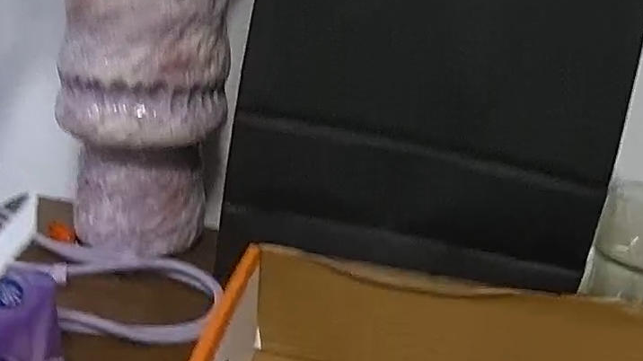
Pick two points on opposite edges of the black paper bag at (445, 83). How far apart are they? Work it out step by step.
Physical size ≈ 24.6 cm
Opposite edges: (247, 45), (624, 118)
Apparent size = √((624 - 247)² + (118 - 45)²) = 384 px
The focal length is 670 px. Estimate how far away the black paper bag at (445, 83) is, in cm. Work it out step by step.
Depth = focal length × physical size / apparent size = 670 × 24.6 / 384 = 42.9 cm
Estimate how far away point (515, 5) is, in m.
0.398
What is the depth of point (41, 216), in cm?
51.3
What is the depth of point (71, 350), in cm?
36.2
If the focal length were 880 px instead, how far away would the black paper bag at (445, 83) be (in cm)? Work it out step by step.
Depth = focal length × physical size / apparent size = 880 × 24.6 / 384 = 56.4 cm
